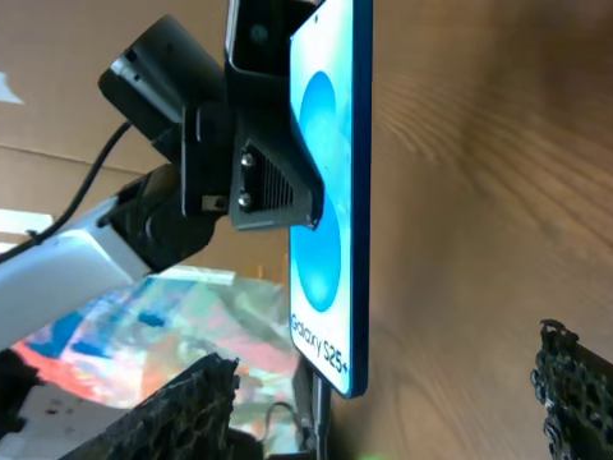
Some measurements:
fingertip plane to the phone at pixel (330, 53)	3.8 in
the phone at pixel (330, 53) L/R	left
